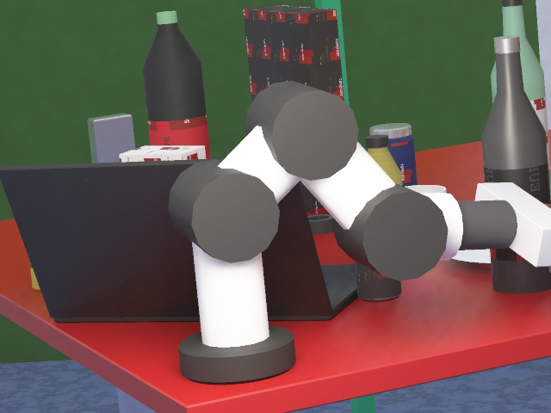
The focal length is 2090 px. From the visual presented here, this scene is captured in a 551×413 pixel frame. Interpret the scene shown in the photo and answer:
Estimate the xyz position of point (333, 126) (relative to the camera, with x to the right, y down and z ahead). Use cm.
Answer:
(6.1, -8.3, 218.9)

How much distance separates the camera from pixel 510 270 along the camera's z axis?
2.474m

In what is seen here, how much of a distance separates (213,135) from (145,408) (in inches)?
40.77

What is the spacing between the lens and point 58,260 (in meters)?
2.486

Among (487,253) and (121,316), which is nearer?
(121,316)

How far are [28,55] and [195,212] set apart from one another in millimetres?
3852

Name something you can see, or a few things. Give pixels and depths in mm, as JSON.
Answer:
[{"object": "laptop", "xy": [137, 252], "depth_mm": 2446}, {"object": "bottle", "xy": [515, 163], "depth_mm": 2445}]

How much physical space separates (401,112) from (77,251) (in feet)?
11.201

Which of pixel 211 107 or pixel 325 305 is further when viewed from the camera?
pixel 211 107

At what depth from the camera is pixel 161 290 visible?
247.3cm

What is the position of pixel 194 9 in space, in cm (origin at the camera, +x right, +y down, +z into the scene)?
(-22.7, -55.2, 584.5)

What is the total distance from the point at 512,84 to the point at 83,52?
357.0 centimetres

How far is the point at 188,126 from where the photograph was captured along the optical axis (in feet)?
10.110

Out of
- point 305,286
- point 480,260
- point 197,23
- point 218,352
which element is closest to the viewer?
point 218,352

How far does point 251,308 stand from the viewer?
2213 mm

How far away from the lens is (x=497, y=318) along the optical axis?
7.771 feet

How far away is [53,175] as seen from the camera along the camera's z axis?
7.900ft

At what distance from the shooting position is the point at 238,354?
219.0cm
